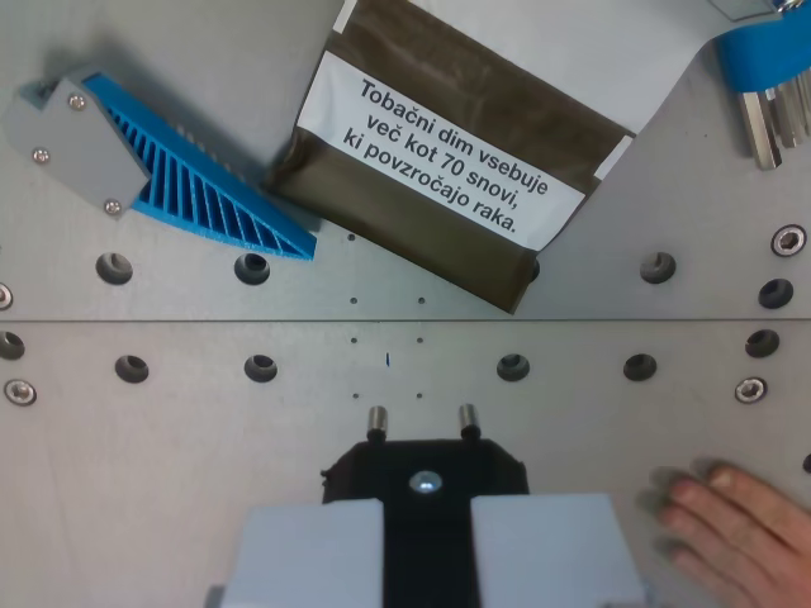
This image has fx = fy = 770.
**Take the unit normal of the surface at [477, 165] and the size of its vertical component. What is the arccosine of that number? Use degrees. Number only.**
16

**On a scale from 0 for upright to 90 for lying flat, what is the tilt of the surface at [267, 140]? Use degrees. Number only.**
90

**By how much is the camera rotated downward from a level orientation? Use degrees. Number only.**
64

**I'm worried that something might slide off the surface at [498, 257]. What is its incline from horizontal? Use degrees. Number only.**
5

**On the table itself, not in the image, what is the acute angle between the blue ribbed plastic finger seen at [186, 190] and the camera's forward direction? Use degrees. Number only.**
47

